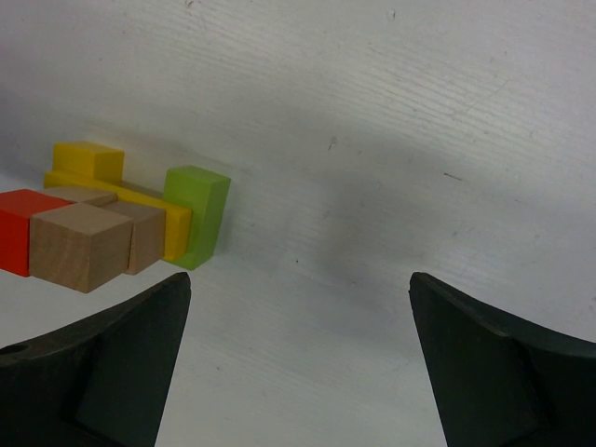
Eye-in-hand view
Taking rightward in the camera view as positive, is the sideways position of the green block at (196, 188) minus that of the gripper negative or positive?
[A] positive
[B] negative
=> B
To swap the places of the green block at (196, 188) and the red cube at (20, 204), which way in the image must the red cube at (20, 204) move, right or left?
[A] right
[B] left
=> A
If the image gets a direction arrow showing which way the gripper must move to reach the plain brown block at (79, 249), does it point right or left?
[A] left
[B] right
=> A
If a hand at the photo's centre retreats from the plain brown block at (79, 249), does it go right or left?
[A] left
[B] right
=> B
